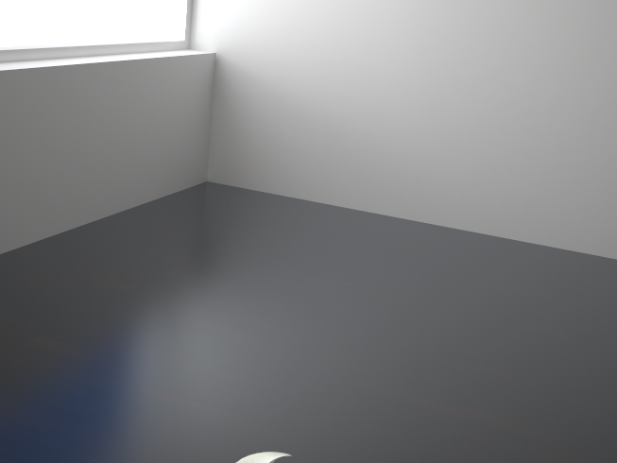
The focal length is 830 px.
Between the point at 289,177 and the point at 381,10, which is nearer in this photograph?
the point at 381,10

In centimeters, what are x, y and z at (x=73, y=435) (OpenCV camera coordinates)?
(-69, 59, 268)

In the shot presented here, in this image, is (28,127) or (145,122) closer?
(28,127)

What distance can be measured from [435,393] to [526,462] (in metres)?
0.47

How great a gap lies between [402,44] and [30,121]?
2.15 m

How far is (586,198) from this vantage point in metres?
4.66

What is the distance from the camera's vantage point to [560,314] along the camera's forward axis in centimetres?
384

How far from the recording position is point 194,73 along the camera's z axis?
525 centimetres

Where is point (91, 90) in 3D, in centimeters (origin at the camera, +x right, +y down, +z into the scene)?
(-114, -74, 439)

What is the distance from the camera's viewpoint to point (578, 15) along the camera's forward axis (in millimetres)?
4423

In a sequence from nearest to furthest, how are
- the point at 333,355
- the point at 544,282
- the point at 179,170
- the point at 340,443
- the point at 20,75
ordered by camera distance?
the point at 340,443 < the point at 333,355 < the point at 20,75 < the point at 544,282 < the point at 179,170

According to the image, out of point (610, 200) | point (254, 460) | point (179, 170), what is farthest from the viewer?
point (179, 170)

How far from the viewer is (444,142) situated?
4.93 m

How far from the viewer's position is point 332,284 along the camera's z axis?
13.1ft

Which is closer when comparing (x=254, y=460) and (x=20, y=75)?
(x=254, y=460)

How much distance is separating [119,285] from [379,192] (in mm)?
1920

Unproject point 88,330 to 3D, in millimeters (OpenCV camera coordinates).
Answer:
(-836, 364, 3371)

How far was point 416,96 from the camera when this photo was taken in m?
4.94

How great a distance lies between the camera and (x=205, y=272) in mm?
4046

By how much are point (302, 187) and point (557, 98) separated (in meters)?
1.73

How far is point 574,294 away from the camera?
410 centimetres

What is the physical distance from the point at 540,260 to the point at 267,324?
1.79m

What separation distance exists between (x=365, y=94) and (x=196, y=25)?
127 centimetres
